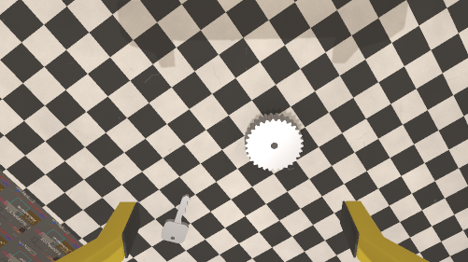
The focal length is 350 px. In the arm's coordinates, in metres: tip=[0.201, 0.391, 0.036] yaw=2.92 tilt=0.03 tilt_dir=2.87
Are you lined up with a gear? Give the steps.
Gear: pixel (273, 142)
Spot straight below the gripper: (235, 111)
Offset right in the image ≈ 0.032 m
Offset up in the image ≈ -0.024 m
Image right, in the arm's axes = (cos(yaw), sin(yaw)) = (cos(2.92), sin(2.92)) = (-0.976, 0.220)
Image up, in the arm's axes = (-sin(yaw), cos(yaw)) = (-0.220, -0.976)
Move = offset right × image right + offset up × image up = 0.032 × (-0.976, 0.220) + (-0.024) × (-0.220, -0.976) = (-0.026, 0.030) m
Target = tip + move = (0.201, 0.391) + (-0.026, 0.030) = (0.175, 0.421) m
Distance to move = √((-0.026)² + 0.030²) = 0.040 m
Lined up (within 0.02 m)? 0.040 ≥ 0.02, so no
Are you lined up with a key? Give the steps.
Key: pixel (176, 226)
Spot straight below the gripper: (235, 111)
Offset right in the image ≈ -0.058 m
Offset up in the image ≈ -0.118 m
Image right, in the arm's axes = (cos(yaw), sin(yaw)) = (cos(2.92), sin(2.92)) = (-0.976, 0.220)
Image up, in the arm's axes = (-sin(yaw), cos(yaw)) = (-0.220, -0.976)
Move = offset right × image right + offset up × image up = -0.058 × (-0.976, 0.220) + (-0.118) × (-0.220, -0.976) = (0.083, 0.102) m
Target = tip + move = (0.201, 0.391) + (0.083, 0.102) = (0.284, 0.493) m
Distance to move = √(0.083² + 0.102²) = 0.132 m
Lined up (within 0.02 m)? 0.132 ≥ 0.02, so no
